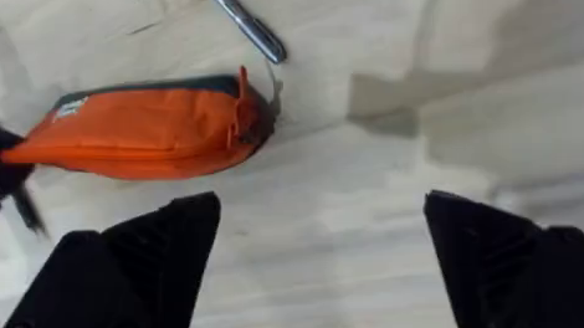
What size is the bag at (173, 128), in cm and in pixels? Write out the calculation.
Physical size: about 22.6 cm
Endpoints: (1, 155), (271, 114)
Size in the image = sqrt((271 - 1)^2 + (155 - 114)^2) = 273 px
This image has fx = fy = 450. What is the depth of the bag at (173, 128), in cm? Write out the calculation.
Depth = focal length * physical size / size in the image = 450 * 22.6 / 273 = 37.3 cm
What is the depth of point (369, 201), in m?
0.394
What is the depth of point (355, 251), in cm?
41.5
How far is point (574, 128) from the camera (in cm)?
32.6
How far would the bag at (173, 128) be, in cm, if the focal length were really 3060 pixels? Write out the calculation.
Depth = focal length * physical size / size in the image = 3060 * 22.6 / 273 = 253.3 cm
